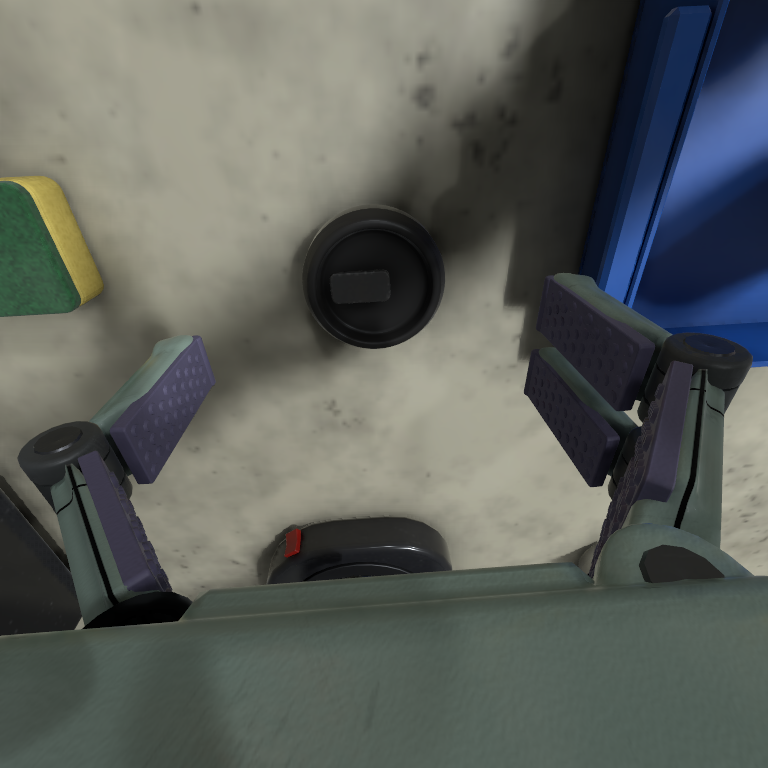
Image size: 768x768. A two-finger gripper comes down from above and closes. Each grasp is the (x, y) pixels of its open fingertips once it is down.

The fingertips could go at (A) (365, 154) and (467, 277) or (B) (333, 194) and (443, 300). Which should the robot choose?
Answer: B

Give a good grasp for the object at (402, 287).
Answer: [[299, 279], [447, 266]]

